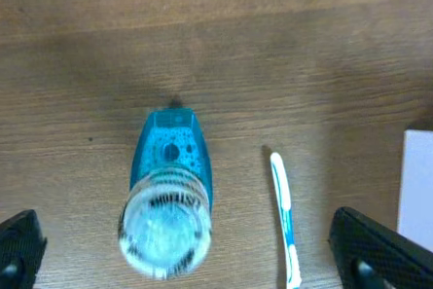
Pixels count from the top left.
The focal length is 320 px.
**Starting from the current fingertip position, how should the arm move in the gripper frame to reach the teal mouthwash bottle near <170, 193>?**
Left 0.2 inches, then up 0.1 inches, then forward 0.4 inches

